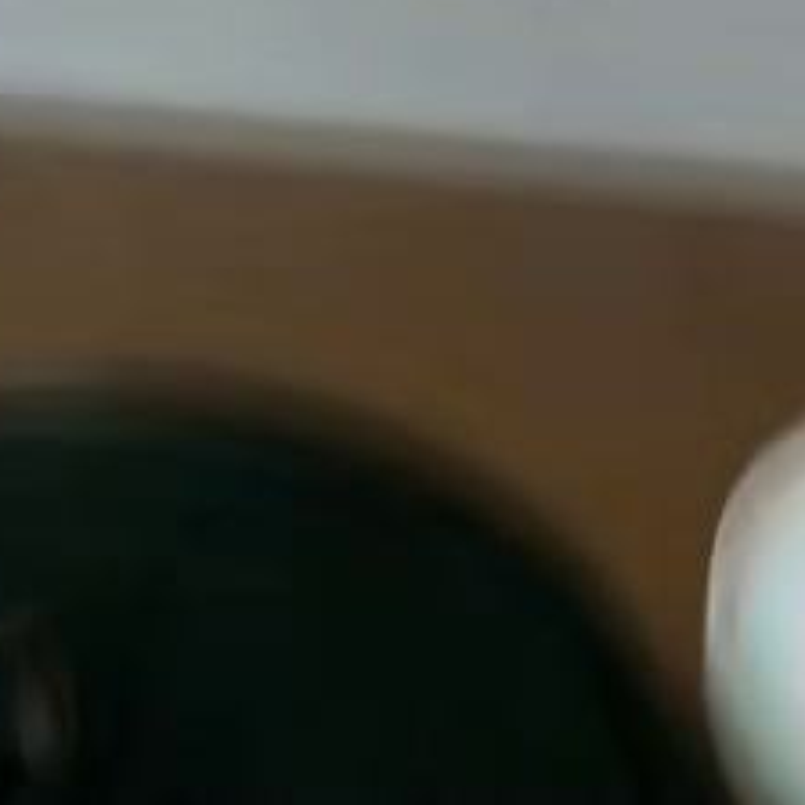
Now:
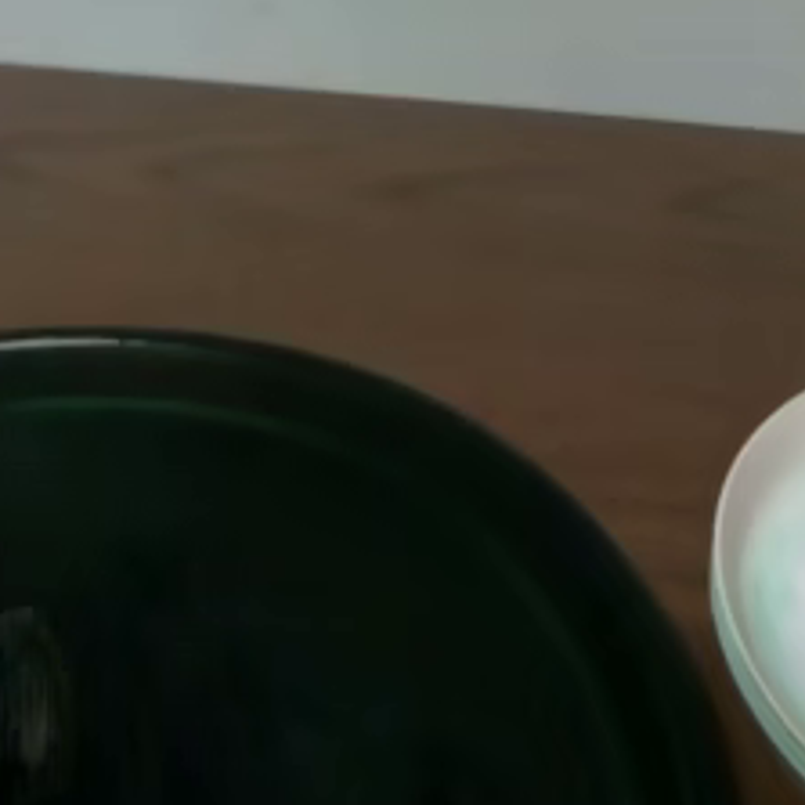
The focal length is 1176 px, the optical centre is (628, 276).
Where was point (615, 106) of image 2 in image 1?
[614, 145]
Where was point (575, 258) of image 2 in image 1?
[573, 296]
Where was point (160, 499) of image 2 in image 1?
[157, 536]
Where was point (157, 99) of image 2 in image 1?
[160, 135]
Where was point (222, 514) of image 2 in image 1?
[218, 551]
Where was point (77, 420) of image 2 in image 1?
[76, 456]
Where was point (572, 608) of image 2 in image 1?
[566, 647]
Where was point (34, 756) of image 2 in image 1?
on the gripper
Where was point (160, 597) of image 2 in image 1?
[155, 634]
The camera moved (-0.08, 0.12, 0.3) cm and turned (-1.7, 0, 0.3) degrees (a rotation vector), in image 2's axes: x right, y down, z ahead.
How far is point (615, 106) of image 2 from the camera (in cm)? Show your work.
Match in image 1: (614, 145)
Lens distortion: small
Without the rotation = (614, 145) rotated by (1.7, 0, -0.3) degrees = (613, 110)
Parallax in y = 110 - 106 = 4 px, too small to triangulate
Depth by eye ≈ 60.6 cm
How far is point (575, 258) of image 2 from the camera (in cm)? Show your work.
Match in image 1: (573, 296)
Lens distortion: small
Without the rotation = (573, 296) rotated by (1.7, 0, -0.3) degrees = (573, 261)
Parallax in y = 261 - 258 = 3 px, too small to triangulate
Depth by eye ≈ 48.7 cm
